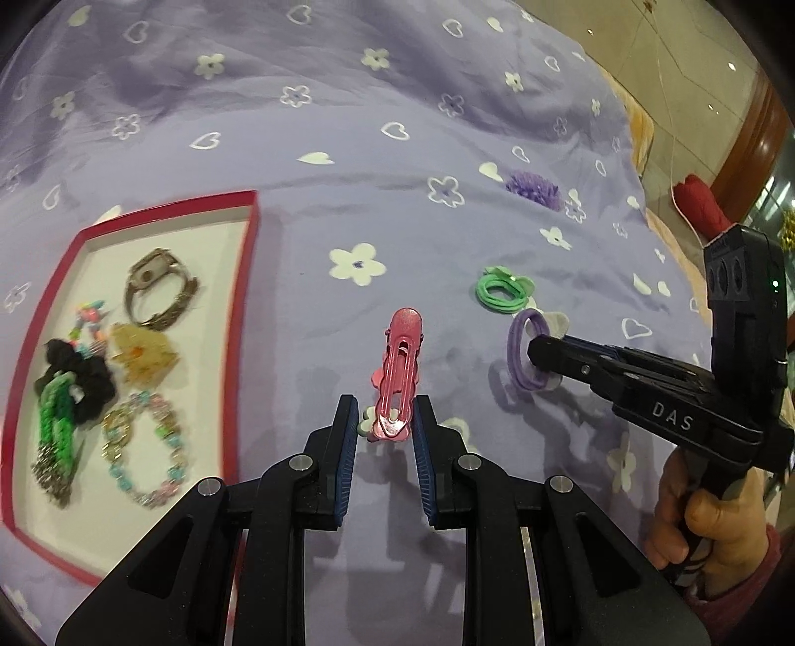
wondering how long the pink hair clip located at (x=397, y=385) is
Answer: 5.7 centimetres
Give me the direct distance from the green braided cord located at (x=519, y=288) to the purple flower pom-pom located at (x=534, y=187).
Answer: 19.1 centimetres
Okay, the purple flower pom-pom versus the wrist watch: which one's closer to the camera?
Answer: the wrist watch
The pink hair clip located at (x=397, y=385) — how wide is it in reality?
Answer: 1.5 centimetres
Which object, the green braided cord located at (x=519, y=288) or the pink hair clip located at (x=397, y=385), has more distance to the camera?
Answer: the green braided cord
